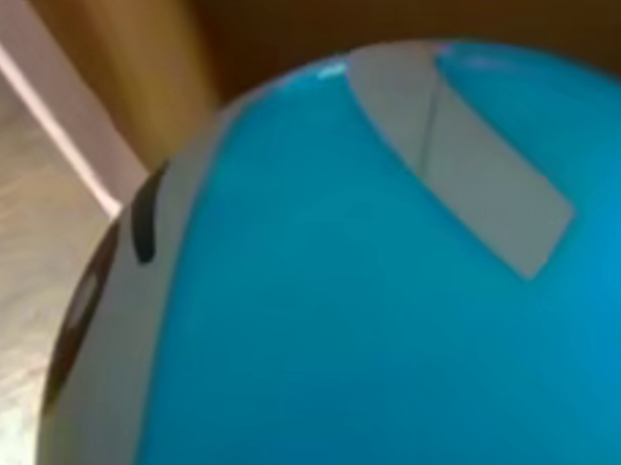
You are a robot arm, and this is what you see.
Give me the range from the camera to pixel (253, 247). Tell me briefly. About 2.5 inches from the camera.
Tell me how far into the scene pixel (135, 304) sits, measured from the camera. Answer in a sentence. I'd say 2.6 inches.
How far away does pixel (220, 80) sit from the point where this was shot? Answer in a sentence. It's 7.8 inches away.
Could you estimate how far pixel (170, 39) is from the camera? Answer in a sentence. Its depth is about 6.8 inches.
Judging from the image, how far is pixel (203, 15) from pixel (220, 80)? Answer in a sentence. It comes to 0.8 inches.
